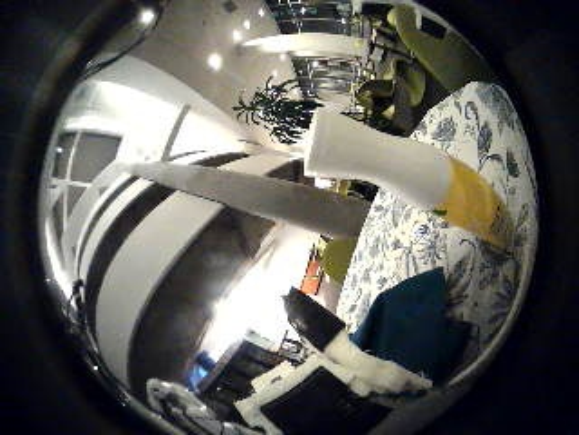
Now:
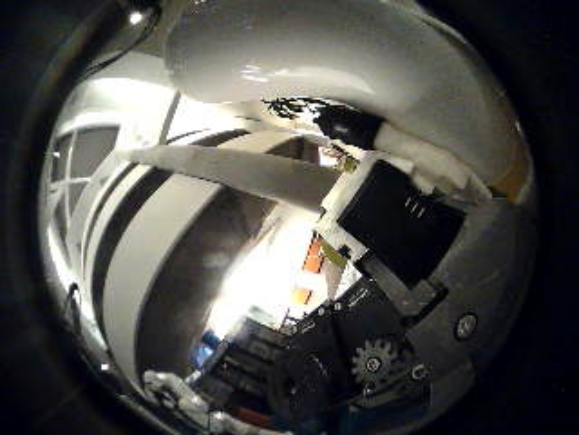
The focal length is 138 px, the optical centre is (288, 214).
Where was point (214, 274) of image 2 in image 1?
[212, 291]
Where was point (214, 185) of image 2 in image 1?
[215, 205]
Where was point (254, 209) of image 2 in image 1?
[254, 227]
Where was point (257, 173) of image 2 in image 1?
[258, 194]
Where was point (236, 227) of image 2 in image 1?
[235, 244]
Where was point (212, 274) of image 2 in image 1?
[211, 291]
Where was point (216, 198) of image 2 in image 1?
[217, 217]
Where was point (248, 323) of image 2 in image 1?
[245, 345]
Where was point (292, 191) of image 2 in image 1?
[291, 212]
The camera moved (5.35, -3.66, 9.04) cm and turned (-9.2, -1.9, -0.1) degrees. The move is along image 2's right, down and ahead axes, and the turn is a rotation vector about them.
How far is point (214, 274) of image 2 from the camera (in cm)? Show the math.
Same point in image 1: (212, 291)
Lens distortion: too large to triangulate
Estimated depth ≈ 239.6 cm
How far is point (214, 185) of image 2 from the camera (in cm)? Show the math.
Same point in image 1: (215, 205)
Lens distortion: too large to triangulate
Estimated depth ≈ 198.3 cm
